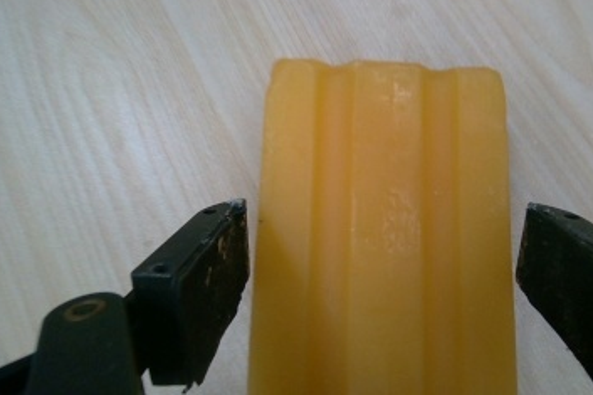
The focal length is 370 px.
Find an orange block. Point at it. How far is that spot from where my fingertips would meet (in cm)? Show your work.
Where the fingertips would meet: pixel (376, 214), depth ~ 11.2 cm
Orange block: pixel (382, 236), depth ~ 10.6 cm
Ahead = object depth - fingertip depth = 10.6 - 11.2 = -0.6 cm
Right of the fingertips ~ 0.1 cm
Down from the fingertips ~ 0.6 cm
Distance = sqrt(ahead**2 + right**2 + down**2) = sqrt((-0.6)**2 + 0.1**2 + 0.6**2) = 0.9 cm
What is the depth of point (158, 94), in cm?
13.7
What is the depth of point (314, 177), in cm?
10.9
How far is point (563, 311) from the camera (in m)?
0.079
